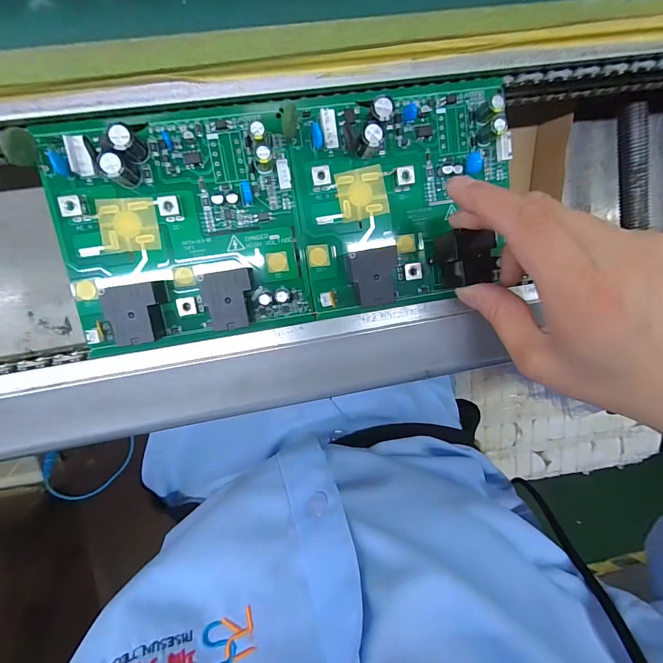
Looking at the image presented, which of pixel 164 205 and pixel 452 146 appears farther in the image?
pixel 452 146

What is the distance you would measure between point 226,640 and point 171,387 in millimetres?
123

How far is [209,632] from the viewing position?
168 mm

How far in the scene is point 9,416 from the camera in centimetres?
20.1

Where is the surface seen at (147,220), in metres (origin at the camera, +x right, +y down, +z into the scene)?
(-0.102, -0.062, 0.203)

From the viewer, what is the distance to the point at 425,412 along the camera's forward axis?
1.154ft

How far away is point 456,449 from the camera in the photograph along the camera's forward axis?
1.058 feet

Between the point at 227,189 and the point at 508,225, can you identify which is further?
the point at 227,189

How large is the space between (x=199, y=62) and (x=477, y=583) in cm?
27.7

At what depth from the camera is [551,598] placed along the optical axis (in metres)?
0.18

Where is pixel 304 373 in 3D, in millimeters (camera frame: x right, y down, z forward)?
(-16, 25, 221)

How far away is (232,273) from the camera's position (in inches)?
7.63

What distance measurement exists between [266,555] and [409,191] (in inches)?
8.51

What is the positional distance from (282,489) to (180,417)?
73 mm

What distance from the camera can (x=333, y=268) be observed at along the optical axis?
22.1 cm

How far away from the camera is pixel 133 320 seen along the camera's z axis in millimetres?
192

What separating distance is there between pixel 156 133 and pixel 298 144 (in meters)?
0.08

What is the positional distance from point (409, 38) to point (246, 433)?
29.8cm

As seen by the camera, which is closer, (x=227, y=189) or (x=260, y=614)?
(x=260, y=614)

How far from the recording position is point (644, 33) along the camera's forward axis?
21.3cm

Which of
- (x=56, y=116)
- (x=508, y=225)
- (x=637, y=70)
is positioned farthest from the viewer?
(x=637, y=70)

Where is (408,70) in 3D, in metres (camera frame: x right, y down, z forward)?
(0.043, -0.144, 0.203)

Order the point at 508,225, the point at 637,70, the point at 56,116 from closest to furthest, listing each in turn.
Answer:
the point at 508,225
the point at 56,116
the point at 637,70
